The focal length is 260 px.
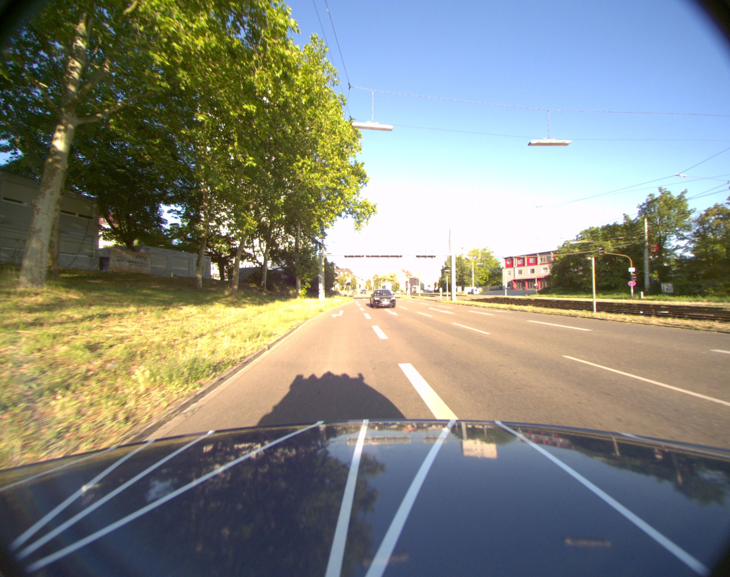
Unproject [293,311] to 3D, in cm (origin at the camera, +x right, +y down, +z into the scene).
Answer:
(-535, 149, 1888)

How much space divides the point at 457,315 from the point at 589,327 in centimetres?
637

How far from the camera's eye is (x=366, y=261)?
3126 centimetres

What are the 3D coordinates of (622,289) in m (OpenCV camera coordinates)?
(38.31, -0.33, 38.36)

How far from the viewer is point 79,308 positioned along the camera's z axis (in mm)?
8450

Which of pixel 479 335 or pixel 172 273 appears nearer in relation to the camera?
pixel 479 335

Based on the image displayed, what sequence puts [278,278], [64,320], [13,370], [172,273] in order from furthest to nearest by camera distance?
1. [278,278]
2. [172,273]
3. [64,320]
4. [13,370]

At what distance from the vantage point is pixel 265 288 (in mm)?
33938

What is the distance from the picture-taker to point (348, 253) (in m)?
30.5

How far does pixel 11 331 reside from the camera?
5.83m

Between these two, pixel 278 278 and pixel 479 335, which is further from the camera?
pixel 278 278

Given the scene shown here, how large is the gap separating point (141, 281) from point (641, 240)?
63280mm

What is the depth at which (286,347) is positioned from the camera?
8.06 meters

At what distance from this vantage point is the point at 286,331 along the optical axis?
10.1 m

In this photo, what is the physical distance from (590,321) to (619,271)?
4021 centimetres

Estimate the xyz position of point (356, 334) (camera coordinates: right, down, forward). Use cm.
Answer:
(-40, 168, 1010)

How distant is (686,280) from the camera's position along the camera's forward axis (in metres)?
32.0

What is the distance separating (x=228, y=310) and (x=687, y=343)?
18.5 metres

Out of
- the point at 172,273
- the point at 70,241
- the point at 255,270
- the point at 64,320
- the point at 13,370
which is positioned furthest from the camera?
the point at 255,270

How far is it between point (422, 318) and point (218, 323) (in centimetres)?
1016

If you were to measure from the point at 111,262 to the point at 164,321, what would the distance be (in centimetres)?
1600

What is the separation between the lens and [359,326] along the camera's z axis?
12.0 metres
